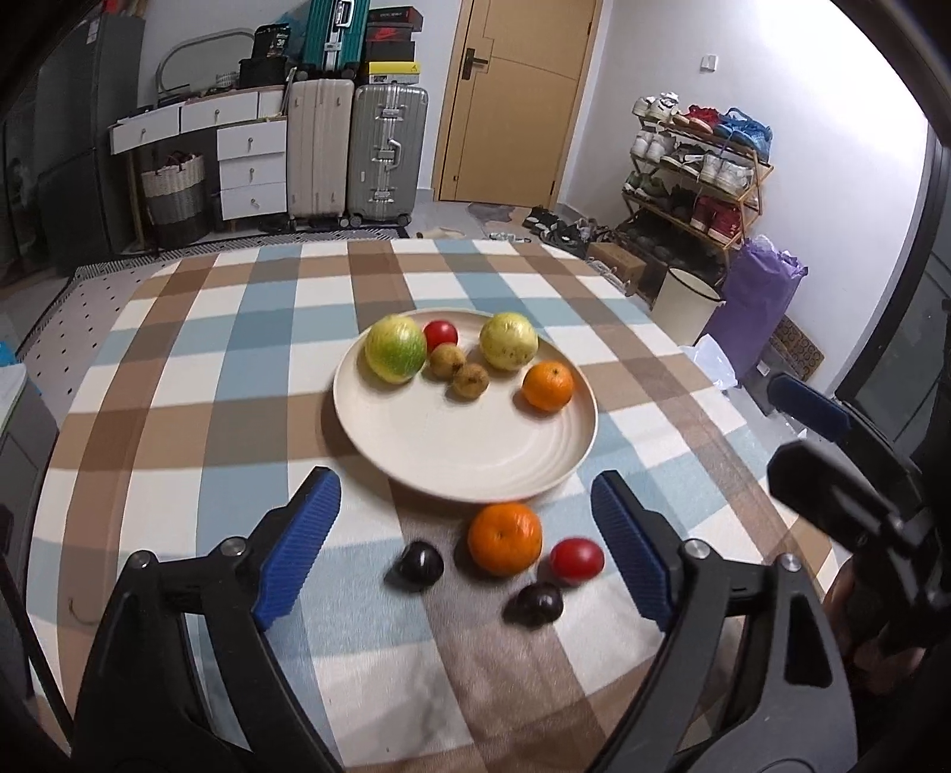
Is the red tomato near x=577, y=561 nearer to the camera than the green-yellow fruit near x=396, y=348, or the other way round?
Of the green-yellow fruit near x=396, y=348 and the red tomato near x=577, y=561, the camera is closer to the red tomato.
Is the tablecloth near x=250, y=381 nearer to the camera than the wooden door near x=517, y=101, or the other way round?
Of the wooden door near x=517, y=101 and the tablecloth near x=250, y=381, the camera is closer to the tablecloth.
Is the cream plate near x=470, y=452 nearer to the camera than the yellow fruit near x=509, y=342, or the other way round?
Of the yellow fruit near x=509, y=342 and the cream plate near x=470, y=452, the camera is closer to the cream plate.
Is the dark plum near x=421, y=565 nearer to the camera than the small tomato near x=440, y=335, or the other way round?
Of the small tomato near x=440, y=335 and the dark plum near x=421, y=565, the camera is closer to the dark plum.
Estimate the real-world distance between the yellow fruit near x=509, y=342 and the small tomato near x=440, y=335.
A straight line from the yellow fruit near x=509, y=342 to the small tomato near x=440, y=335 would be 5.7 cm long.
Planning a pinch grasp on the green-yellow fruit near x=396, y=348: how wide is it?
Width-wise, the green-yellow fruit near x=396, y=348 comes in at 4.9 cm.
